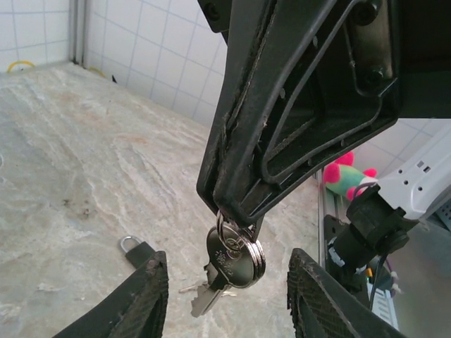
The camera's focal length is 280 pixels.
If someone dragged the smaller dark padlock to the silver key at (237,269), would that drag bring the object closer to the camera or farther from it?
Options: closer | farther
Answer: closer
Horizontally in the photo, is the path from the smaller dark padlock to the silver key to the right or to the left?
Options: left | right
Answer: right
